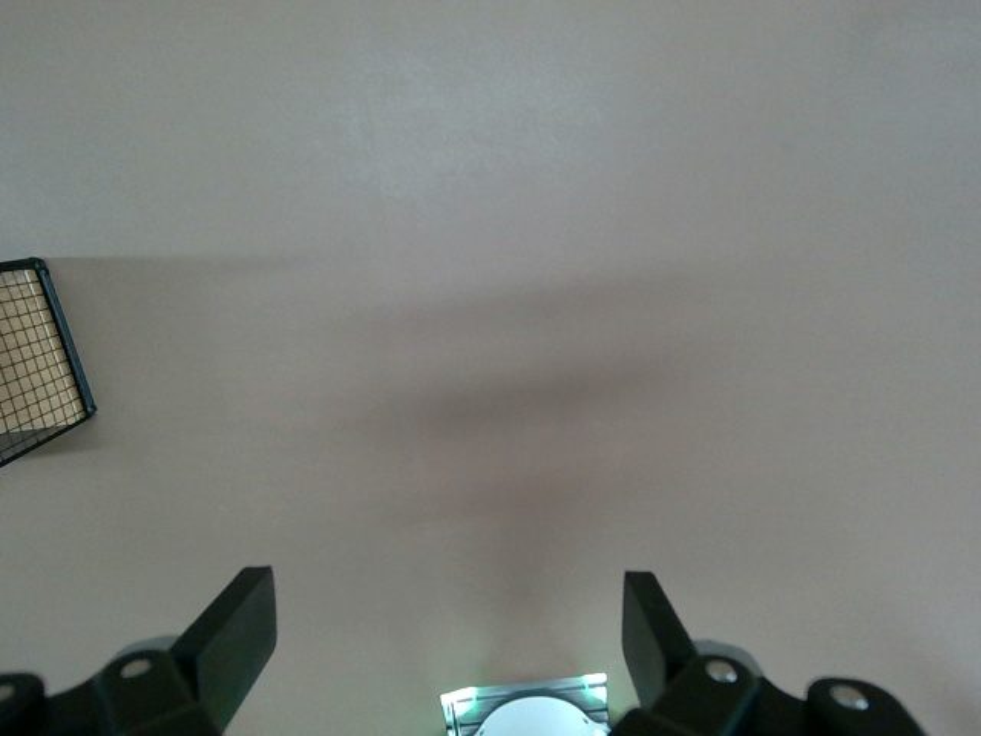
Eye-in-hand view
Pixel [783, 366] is 0.0 cm above the table.
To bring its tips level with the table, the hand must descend 42.3 cm.
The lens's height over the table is 56.3 cm.
